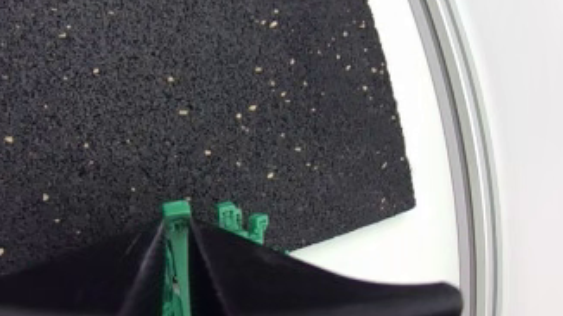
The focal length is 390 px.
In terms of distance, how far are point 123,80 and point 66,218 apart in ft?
0.320

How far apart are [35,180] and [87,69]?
80mm

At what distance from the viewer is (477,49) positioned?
389 millimetres

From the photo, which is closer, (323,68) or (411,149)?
(323,68)

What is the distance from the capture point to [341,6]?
0.333m

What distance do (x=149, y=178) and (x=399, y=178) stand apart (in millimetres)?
217

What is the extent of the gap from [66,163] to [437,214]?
13.68 inches

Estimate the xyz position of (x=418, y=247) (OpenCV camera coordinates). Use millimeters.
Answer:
(140, 89, 369)

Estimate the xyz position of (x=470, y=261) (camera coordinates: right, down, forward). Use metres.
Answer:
(0.218, 0.116, 0.395)

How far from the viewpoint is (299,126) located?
29.7 cm

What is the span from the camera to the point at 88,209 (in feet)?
0.722

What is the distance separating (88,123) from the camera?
224 mm

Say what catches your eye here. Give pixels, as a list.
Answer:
- green cable tie (175, 208)

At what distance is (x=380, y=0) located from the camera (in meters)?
0.377

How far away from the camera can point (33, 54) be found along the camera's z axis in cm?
20.8

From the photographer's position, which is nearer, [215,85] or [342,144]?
[215,85]

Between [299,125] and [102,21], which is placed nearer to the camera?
[102,21]

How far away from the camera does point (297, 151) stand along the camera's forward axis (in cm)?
29.5
